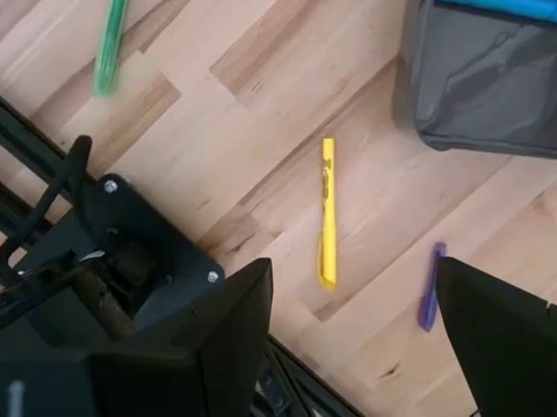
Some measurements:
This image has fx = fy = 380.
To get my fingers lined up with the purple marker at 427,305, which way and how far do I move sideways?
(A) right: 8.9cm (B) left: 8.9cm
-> (A) right: 8.9cm
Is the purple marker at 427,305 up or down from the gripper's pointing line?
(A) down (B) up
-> (A) down
